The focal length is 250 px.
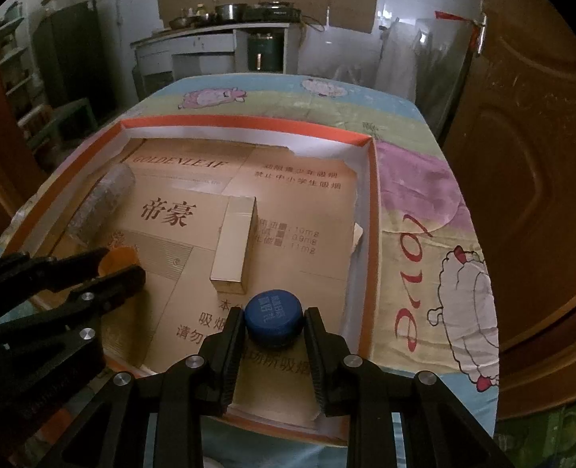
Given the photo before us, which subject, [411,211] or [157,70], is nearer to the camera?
[411,211]

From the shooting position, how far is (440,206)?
8.12 inches

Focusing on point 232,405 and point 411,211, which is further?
point 411,211

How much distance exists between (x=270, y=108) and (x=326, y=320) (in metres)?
0.294

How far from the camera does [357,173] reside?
20.8 centimetres

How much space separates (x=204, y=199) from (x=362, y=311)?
0.139 metres

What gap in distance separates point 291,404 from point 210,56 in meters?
2.074

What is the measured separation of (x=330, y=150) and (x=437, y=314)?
167mm

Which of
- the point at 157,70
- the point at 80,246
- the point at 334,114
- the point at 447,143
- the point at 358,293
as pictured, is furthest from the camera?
the point at 157,70

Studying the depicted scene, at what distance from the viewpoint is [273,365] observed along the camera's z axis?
0.115 meters

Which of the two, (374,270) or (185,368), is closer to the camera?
(185,368)

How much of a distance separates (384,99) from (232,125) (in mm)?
329

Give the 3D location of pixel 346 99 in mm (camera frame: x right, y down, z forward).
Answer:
(100, -230, 367)

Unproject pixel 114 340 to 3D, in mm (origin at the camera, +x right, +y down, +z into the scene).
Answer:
(-105, 63, 113)

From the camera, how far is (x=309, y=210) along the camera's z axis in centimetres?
17.9

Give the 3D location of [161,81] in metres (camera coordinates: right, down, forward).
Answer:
(-0.968, -1.222, 1.479)

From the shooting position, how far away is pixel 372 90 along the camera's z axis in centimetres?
42.6

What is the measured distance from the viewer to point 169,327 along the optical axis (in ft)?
0.404

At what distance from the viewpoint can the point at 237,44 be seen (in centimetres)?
121.0

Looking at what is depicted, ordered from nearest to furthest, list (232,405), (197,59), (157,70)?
(232,405) → (157,70) → (197,59)

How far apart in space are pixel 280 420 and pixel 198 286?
90 millimetres

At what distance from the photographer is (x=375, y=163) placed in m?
0.180

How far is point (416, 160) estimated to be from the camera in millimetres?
254
